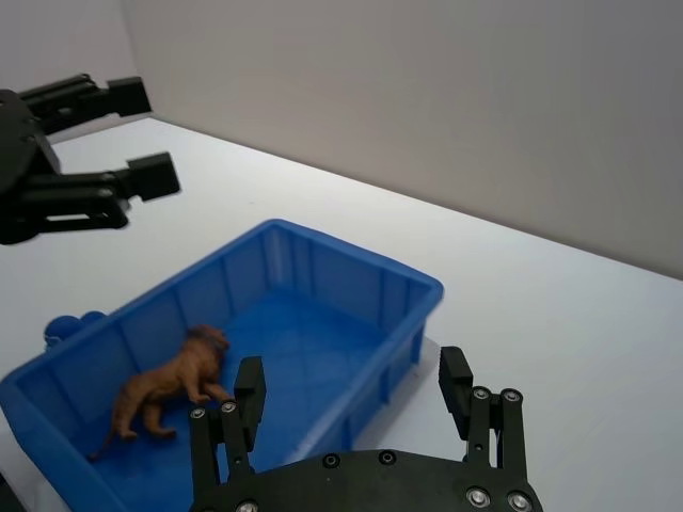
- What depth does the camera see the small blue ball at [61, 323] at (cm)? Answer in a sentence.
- The small blue ball at [61, 323] lies at roughly 32.0 centimeters from the camera.
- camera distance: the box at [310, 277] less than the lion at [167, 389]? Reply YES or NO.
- NO
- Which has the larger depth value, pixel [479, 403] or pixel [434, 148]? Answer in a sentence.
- Between pixel [479, 403] and pixel [434, 148], the more distant from the lens is pixel [434, 148].
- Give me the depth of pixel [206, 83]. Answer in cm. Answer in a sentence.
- Seen from the camera, pixel [206, 83] lies at a depth of 71.2 centimeters.
